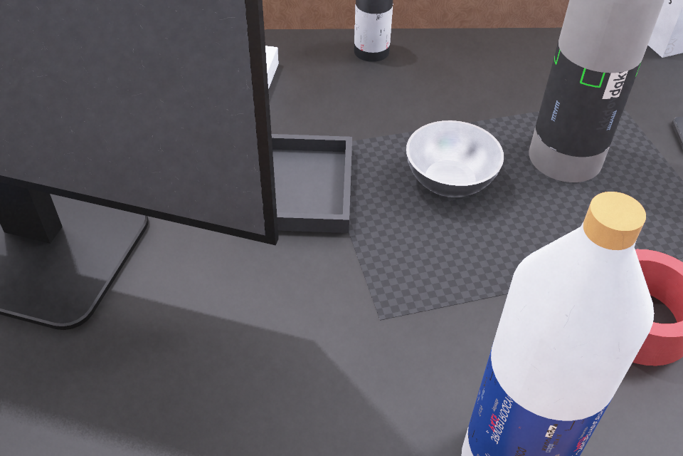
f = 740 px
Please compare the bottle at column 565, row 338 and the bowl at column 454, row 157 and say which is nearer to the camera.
bottle
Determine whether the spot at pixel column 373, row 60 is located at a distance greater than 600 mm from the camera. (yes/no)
yes
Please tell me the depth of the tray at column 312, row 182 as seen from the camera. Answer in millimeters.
862
